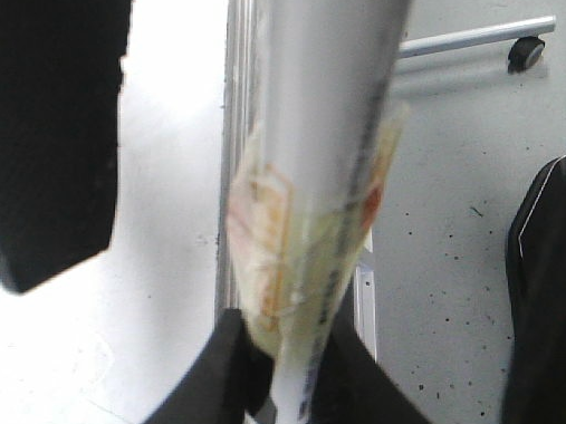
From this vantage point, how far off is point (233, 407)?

8.0 cm

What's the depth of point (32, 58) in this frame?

8.7 cm

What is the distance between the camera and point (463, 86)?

108.0 cm

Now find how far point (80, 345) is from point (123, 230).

4.1 cm

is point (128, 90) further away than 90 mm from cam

Yes

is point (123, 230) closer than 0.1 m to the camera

No

